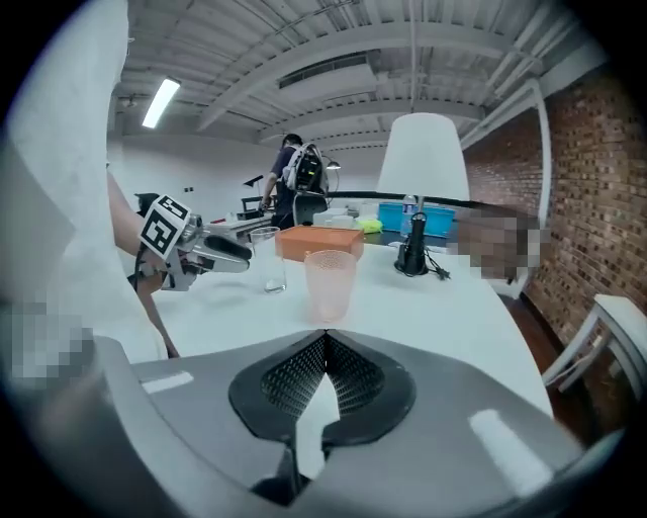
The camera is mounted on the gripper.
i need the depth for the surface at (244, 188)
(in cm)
Somewhere near 376.6 centimetres.

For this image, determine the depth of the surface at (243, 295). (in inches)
The depth is 11.8 inches.

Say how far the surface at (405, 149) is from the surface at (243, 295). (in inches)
approx 17.9 inches

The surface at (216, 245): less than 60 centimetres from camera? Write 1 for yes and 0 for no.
1

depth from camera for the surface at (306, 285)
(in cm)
Around 33.6 centimetres.

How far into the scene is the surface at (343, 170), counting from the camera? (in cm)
The camera is 496.1 centimetres from the surface at (343, 170).

